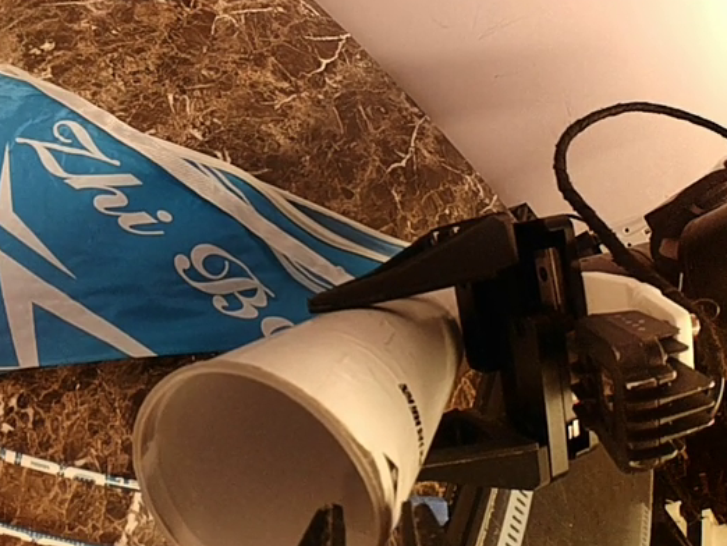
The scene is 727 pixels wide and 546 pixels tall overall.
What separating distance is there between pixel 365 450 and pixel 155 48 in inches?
17.79

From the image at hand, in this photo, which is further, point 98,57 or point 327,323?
point 98,57

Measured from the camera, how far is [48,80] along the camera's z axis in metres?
0.311

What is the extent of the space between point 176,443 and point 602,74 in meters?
0.750

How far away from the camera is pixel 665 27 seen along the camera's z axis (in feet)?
1.791

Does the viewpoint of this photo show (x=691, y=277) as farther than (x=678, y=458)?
No

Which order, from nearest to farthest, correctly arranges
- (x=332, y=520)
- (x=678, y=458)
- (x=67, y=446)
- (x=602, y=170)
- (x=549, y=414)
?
1. (x=332, y=520)
2. (x=549, y=414)
3. (x=67, y=446)
4. (x=602, y=170)
5. (x=678, y=458)

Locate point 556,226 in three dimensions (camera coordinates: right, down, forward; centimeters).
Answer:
(7.5, -1.8, 17.5)

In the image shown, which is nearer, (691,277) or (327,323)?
(327,323)

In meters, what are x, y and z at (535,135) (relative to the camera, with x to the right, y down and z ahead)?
(0.283, -0.226, 0.733)

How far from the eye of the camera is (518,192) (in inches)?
31.73

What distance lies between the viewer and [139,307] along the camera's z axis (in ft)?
0.899

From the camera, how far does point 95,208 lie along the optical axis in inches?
11.16

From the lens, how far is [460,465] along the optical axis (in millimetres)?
174

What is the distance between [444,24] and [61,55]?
0.566 m

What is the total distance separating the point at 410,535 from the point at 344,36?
708 mm

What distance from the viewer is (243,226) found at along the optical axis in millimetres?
355

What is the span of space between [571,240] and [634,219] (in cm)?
68.8

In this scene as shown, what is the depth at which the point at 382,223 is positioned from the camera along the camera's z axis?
510mm

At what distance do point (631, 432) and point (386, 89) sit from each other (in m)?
0.644

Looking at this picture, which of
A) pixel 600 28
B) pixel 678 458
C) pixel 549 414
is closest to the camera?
pixel 549 414

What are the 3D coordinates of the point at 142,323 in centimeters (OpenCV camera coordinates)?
(-13.5, 3.1, 27.1)

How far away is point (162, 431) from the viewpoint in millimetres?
111
